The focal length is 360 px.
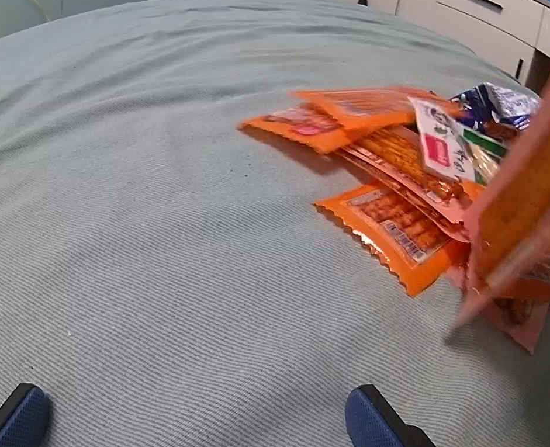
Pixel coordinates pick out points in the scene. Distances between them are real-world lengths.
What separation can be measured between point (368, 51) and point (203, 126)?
0.974 ft

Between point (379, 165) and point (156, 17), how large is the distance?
0.484 metres

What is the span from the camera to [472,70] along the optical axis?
1.505 feet

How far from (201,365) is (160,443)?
0.091 ft

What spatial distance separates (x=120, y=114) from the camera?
223 millimetres

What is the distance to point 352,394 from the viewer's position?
0.310 ft

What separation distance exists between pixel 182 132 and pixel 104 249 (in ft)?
0.325

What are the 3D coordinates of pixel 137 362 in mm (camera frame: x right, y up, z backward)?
(-42, -42, -99)

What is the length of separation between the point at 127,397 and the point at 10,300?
0.064m

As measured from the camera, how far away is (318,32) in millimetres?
449

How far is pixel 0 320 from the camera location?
3.95 inches

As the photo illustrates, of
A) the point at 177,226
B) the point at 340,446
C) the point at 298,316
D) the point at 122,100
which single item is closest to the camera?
the point at 340,446

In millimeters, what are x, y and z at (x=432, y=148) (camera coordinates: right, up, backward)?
(84, 41, -176)

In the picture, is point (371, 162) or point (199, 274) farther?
point (371, 162)

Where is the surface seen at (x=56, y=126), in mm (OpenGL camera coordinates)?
(-143, 73, -209)

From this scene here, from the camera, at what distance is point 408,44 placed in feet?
1.599

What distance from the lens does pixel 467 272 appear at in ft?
0.471

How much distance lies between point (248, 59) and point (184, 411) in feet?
1.030

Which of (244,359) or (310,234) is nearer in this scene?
(244,359)

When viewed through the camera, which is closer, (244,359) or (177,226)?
(244,359)

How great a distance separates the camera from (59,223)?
0.140 metres

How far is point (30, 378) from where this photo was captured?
3.44 inches

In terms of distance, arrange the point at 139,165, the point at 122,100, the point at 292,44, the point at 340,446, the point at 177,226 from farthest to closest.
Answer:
the point at 292,44
the point at 122,100
the point at 139,165
the point at 177,226
the point at 340,446
